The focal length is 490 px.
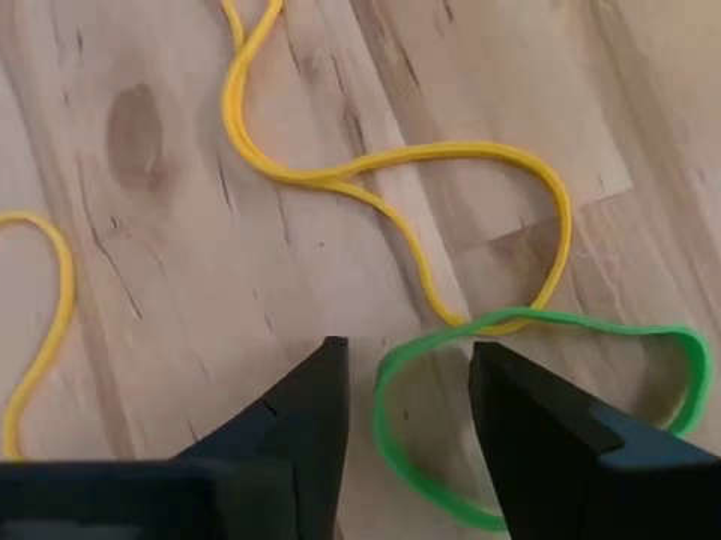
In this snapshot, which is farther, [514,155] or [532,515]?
[514,155]

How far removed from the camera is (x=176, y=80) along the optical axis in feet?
0.39

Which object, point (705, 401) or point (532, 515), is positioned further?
point (705, 401)

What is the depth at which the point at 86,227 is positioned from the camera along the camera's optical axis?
12.0 centimetres

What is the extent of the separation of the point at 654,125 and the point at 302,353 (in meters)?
0.09

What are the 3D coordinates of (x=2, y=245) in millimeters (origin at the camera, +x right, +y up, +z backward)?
(-90, 6, -123)

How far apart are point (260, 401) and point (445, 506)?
0.05 meters

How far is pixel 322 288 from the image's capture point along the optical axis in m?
0.11

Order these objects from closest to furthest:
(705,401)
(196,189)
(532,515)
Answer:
(532,515), (705,401), (196,189)

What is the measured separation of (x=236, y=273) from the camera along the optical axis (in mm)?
113

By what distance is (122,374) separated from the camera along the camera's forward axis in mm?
115

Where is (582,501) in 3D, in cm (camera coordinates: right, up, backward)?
(2.8, -2.9, -6.1)

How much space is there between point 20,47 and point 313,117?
0.08 metres

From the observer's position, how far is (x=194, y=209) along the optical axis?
4.56 inches

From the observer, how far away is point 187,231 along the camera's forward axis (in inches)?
4.55

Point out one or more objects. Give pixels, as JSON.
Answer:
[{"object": "green rubber band", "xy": [661, 348]}]

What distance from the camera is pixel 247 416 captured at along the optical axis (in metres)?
0.07

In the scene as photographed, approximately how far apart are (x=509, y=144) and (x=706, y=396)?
0.213 feet
